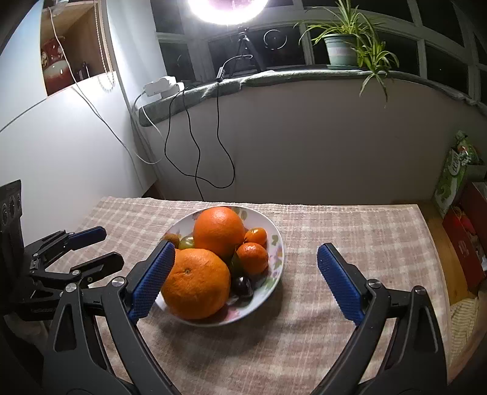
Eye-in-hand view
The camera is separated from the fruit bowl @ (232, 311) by 6.2 in.
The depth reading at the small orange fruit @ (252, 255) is 7.3 in.
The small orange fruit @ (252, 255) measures 1.2 in across.
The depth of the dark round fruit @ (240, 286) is 6.7 in.
